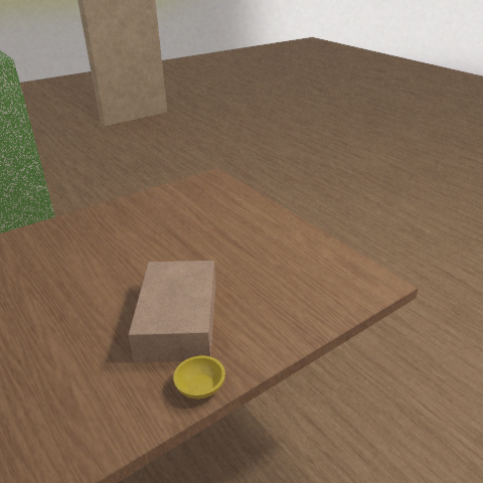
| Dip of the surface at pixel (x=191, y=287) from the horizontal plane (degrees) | 0° |
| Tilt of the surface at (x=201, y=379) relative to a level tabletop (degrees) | 1° |
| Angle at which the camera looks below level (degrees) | 33° |
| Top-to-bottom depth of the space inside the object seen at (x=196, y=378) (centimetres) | 2.4 cm |
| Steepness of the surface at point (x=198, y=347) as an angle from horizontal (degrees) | 90° |
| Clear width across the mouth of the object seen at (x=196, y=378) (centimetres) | 7.2 cm |
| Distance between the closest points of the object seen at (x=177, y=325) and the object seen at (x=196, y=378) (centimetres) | 1.8 cm |
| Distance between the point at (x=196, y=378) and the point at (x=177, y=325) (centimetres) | 9.4 cm |
